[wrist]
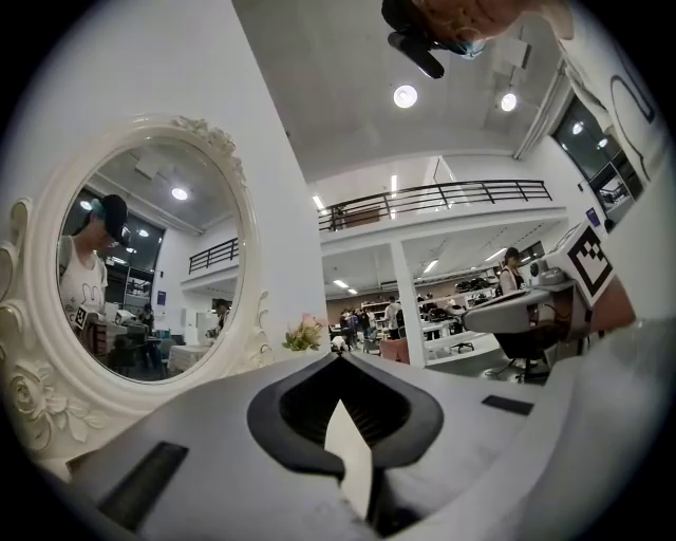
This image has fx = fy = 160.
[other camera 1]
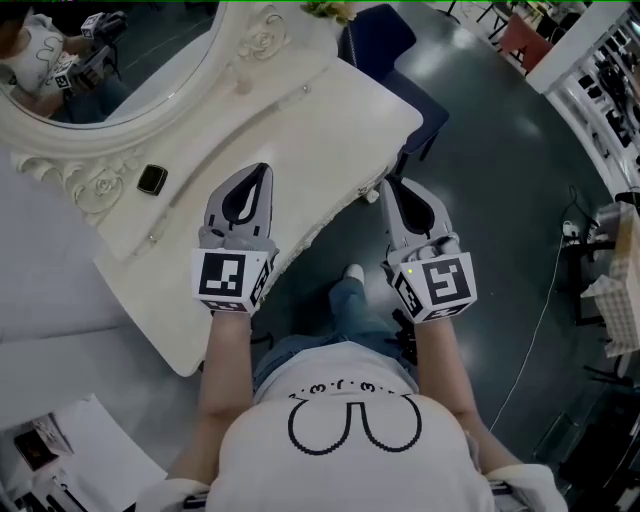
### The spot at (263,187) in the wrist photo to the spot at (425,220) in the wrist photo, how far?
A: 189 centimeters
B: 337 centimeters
B

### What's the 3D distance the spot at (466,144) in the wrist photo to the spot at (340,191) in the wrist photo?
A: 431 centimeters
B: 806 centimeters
A

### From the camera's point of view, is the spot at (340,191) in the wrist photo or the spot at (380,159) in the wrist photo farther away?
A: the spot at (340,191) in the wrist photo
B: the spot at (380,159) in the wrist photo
A

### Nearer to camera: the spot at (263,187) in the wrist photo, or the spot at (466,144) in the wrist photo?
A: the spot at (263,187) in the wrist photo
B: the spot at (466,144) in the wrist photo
A

